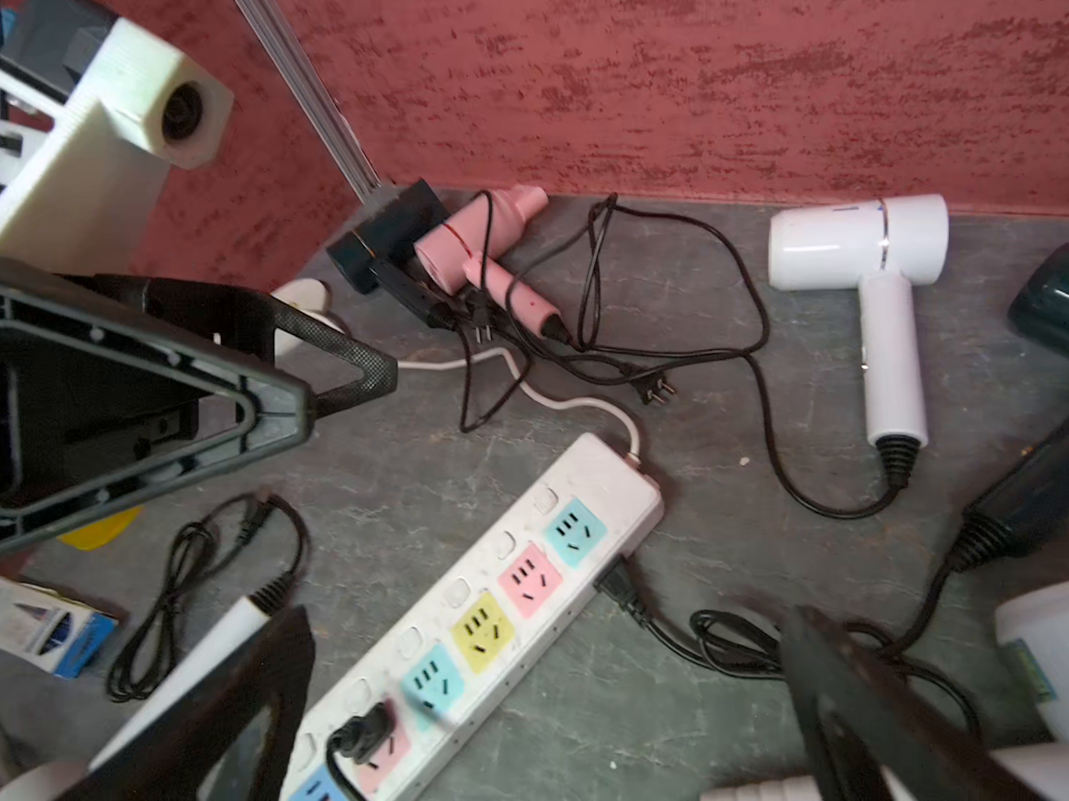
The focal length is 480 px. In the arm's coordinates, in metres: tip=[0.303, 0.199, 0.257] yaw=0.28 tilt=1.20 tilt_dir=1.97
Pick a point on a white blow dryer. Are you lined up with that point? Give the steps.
White blow dryer: at (876, 244)
Where the gripper would land if lowered straight down: (674, 755)
Error right in the picture ≈ 0.206 m
Error up in the picture ≈ 0.286 m
Picture right, in the arm's axes = (cos(yaw), sin(yaw)) = (cos(0.28), sin(0.28)) = (0.961, 0.276)
Picture up, in the arm's axes = (-sin(yaw), cos(yaw)) = (-0.276, 0.961)
Move = error right × picture right + error up × picture up = 0.206 × (0.961, 0.276) + 0.286 × (-0.276, 0.961) = (0.119, 0.332) m
Goal = tip + move = (0.303, 0.199) + (0.119, 0.332) = (0.422, 0.531) m
Distance to move = √(0.119² + 0.332²) = 0.353 m
Lined up (within 0.02 m)? 0.353 ≥ 0.02, so no
